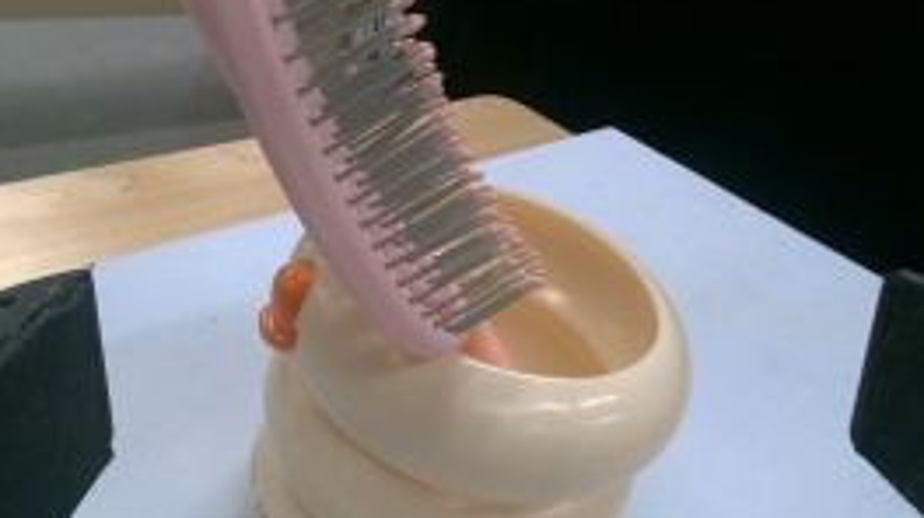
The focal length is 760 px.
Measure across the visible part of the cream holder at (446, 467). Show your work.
Physical span ≈ 9.4 cm
Edge pixels: (266, 378), (645, 465)
Apparent span = √((645 - 266)² + (465 - 378)²) = 389 px
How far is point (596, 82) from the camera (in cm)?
117.0
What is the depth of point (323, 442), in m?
0.177
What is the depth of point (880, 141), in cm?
81.2
